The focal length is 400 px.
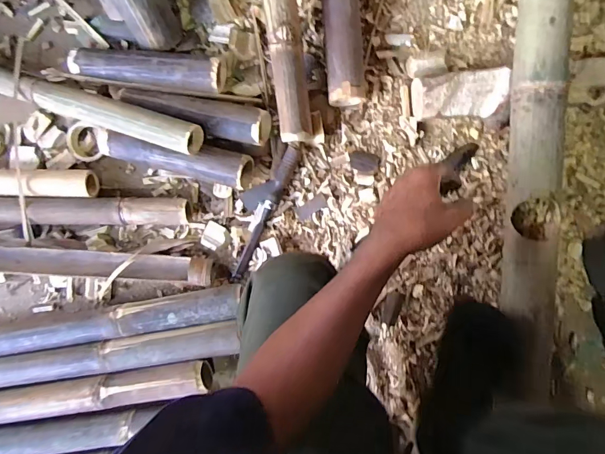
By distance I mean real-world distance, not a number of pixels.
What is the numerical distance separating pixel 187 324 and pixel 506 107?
23.94 inches

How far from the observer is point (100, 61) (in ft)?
2.16

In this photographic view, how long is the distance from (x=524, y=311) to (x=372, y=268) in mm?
312

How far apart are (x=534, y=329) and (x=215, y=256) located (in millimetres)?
499

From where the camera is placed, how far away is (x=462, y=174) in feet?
2.20

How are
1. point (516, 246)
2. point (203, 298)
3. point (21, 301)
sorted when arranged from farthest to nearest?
point (21, 301)
point (203, 298)
point (516, 246)

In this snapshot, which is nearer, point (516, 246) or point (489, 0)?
point (516, 246)

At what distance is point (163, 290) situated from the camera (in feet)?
2.31

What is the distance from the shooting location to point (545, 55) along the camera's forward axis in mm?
553

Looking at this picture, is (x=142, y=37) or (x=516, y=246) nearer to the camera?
(x=516, y=246)

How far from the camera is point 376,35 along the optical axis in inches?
26.65

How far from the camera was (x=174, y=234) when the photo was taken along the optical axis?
2.334ft

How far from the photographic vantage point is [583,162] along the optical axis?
0.66 meters

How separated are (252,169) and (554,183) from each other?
1.475ft

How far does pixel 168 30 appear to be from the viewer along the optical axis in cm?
66.0

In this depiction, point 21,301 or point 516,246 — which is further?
point 21,301

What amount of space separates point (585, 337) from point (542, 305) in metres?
0.15

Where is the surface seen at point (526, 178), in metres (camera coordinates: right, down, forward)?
(0.312, -0.068, 0.572)

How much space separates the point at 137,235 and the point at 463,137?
0.59 metres

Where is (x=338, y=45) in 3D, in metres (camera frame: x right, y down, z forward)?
(0.054, -0.282, 0.626)

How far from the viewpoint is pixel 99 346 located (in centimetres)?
67.2

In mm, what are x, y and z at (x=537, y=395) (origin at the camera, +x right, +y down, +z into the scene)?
(332, 239, 581)

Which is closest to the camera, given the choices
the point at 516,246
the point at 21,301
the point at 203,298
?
the point at 516,246
